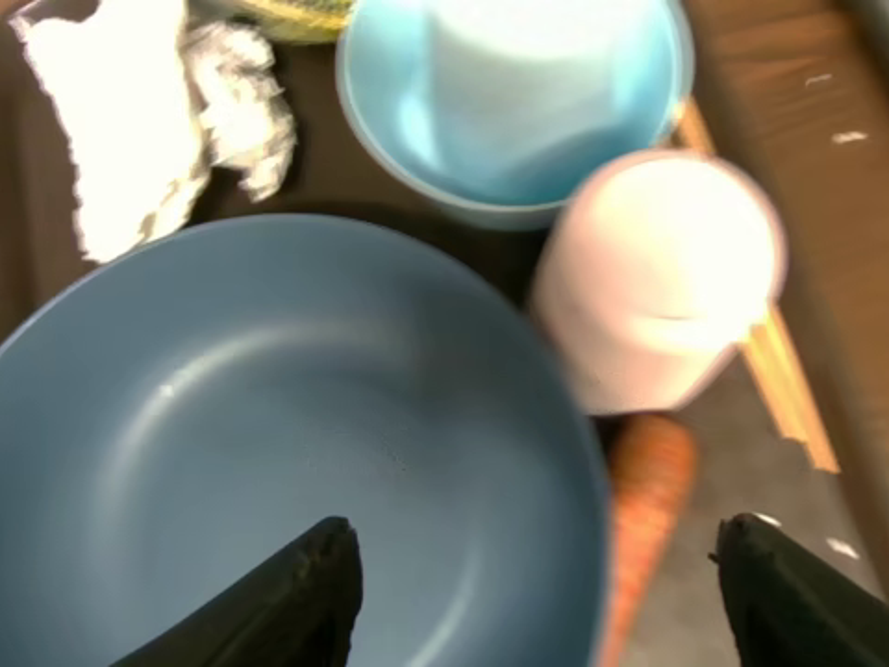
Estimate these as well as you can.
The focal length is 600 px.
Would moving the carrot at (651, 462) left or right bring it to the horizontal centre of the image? Left.
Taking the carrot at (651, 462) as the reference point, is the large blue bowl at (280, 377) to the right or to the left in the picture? Left.
